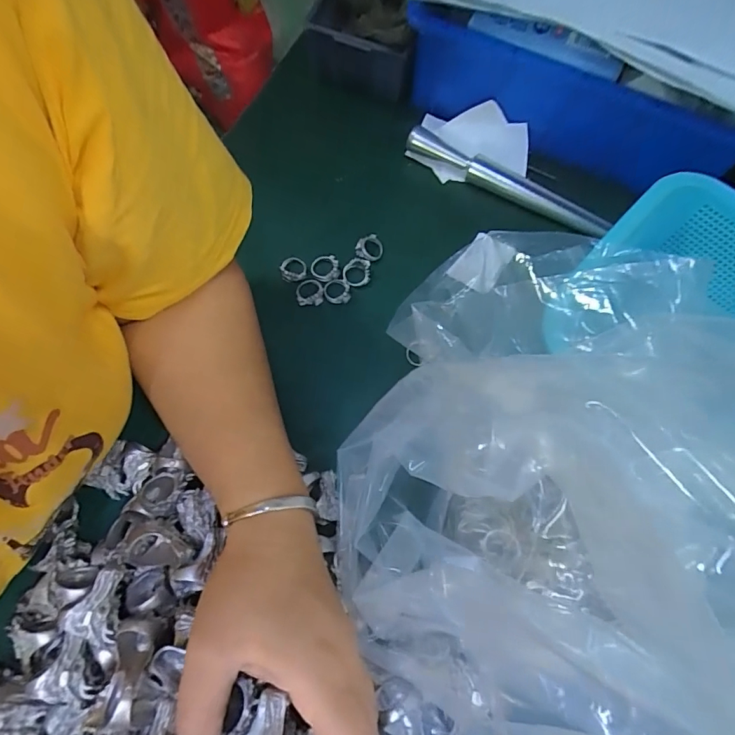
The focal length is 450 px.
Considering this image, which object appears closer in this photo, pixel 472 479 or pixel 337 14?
pixel 472 479

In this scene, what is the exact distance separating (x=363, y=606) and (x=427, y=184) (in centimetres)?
37.0

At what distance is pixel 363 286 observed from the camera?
0.374m

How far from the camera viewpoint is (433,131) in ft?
1.366

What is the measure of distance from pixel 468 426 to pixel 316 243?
209 millimetres

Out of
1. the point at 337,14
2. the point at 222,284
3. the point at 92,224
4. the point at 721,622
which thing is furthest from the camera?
the point at 337,14

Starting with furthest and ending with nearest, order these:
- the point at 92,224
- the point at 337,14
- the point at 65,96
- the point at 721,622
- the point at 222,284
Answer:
the point at 337,14, the point at 222,284, the point at 721,622, the point at 92,224, the point at 65,96

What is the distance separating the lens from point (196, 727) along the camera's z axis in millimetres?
186

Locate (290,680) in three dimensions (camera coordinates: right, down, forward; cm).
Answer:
(-3.3, 13.4, 19.1)

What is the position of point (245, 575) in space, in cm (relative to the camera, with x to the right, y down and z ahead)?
(-5.8, 9.9, 21.2)

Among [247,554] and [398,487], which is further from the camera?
[398,487]

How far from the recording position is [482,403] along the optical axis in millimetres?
248

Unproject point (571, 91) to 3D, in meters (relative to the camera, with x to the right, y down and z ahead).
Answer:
(0.160, -0.217, 0.350)

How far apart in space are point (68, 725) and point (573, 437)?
31.4cm

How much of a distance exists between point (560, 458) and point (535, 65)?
315mm

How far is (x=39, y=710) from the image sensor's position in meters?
0.238

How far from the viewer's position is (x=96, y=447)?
252mm

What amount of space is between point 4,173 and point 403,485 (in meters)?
0.234

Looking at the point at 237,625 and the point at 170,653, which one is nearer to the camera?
the point at 237,625

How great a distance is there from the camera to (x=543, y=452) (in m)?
0.250

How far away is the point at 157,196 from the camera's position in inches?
8.19

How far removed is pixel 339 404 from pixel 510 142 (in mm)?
282

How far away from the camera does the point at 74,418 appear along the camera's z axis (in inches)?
8.63
